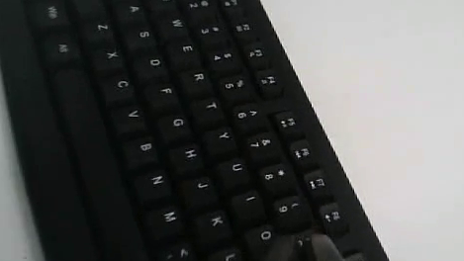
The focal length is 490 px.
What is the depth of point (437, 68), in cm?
33.4
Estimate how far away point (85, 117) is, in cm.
23.5
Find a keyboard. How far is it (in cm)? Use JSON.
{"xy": [173, 147], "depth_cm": 24.0}
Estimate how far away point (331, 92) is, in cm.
30.1
